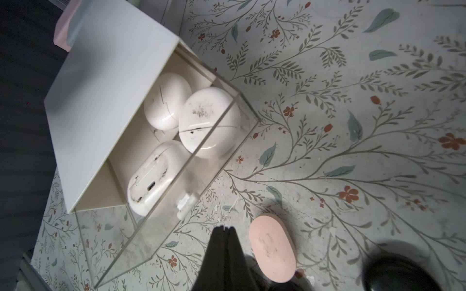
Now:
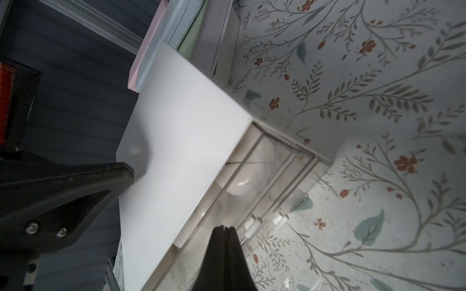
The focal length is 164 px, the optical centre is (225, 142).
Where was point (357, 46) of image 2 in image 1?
[269, 33]
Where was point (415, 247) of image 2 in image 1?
[289, 161]
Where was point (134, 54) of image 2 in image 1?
[60, 10]
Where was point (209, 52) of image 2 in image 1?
[154, 17]
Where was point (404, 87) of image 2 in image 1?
[291, 63]
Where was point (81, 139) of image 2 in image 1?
out of view
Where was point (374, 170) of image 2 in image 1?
[273, 117]
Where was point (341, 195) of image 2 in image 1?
[254, 137]
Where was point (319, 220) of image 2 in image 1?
[239, 157]
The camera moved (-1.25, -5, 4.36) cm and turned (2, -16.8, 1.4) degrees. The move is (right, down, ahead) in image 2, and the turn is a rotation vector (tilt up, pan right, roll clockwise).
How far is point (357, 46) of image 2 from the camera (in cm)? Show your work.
Same point in image 1: (269, 33)
Lens distortion: small, but non-square pixels can throw off triangulation
Depth by eye: about 17.6 cm
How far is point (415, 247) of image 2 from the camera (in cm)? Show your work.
Same point in image 1: (289, 161)
Lens distortion: small, but non-square pixels can throw off triangulation
Depth by eye: about 12.5 cm
